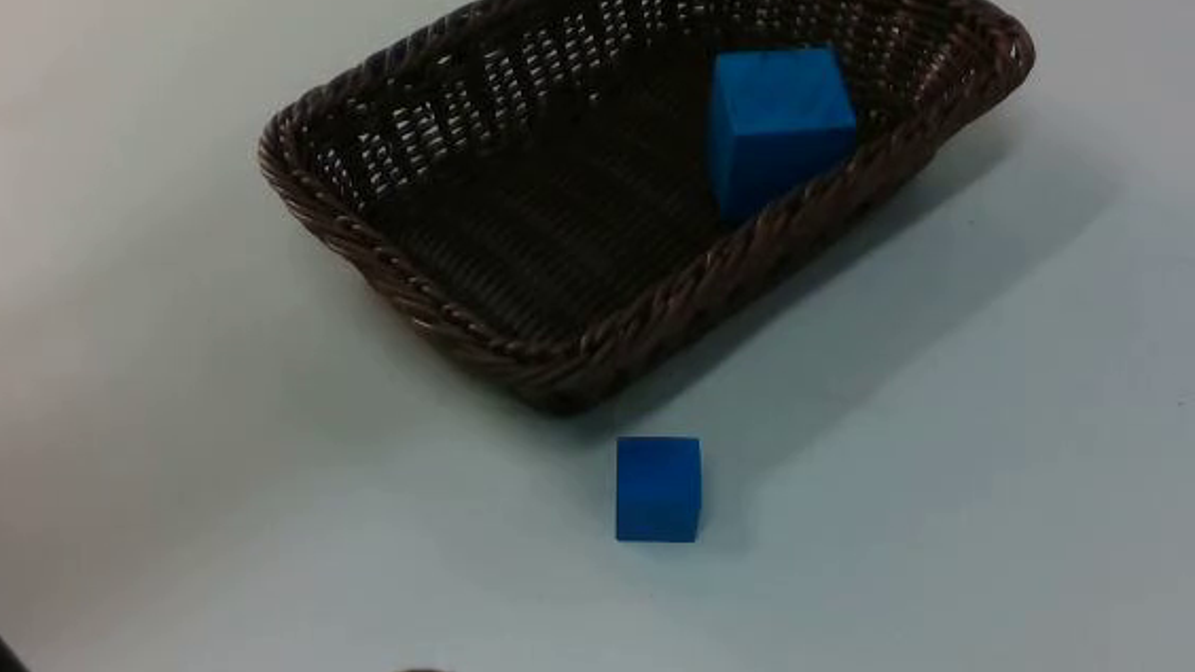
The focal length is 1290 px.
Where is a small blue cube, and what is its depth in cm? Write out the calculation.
Location: (782, 119)
Edges: (708, 138), (854, 130)
Apparent span = sqrt((854 - 708)^2 + (138 - 130)^2) = 146 px
Real span: about 6.3 cm
Depth = focal length * real span / apparent span = 1290 * 6.3 / 146 = 55.7 cm
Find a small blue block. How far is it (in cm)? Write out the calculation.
Location: (655, 467)
Edges: (658, 437), (658, 539)
Apparent span = 539 - 437 = 102 px
Real span: about 3.6 cm
Depth = focal length * real span / apparent span = 1290 * 3.6 / 102 = 45.5 cm
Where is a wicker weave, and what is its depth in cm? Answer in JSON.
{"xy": [505, 166], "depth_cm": 59.1}
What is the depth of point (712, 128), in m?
0.55
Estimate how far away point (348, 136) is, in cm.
54.4
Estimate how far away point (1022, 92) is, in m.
0.63
